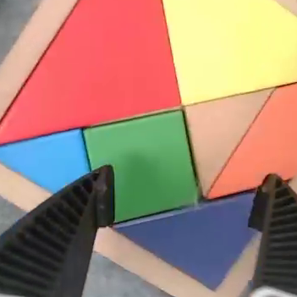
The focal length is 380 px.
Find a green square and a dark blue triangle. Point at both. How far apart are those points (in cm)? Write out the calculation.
Green square: at (141, 159), depth ~ 14.0 cm
Dark blue triangle: at (202, 240), depth ~ 14.5 cm
Difference in the image plane ~ 3.9 cm
Depth difference = 14.5 - 14.0 = 0.5 cm
Distance = sqrt(difference in the image plane**2 + depth difference**2) = sqrt(3.9**2 + 0.5**2) = 3.9 cm
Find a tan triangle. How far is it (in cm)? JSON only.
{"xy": [222, 139], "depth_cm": 14.1}
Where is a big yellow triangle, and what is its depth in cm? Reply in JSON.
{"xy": [234, 25], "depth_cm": 13.8}
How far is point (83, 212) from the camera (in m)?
0.104
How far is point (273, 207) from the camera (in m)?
0.107
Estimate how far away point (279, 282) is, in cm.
8.2
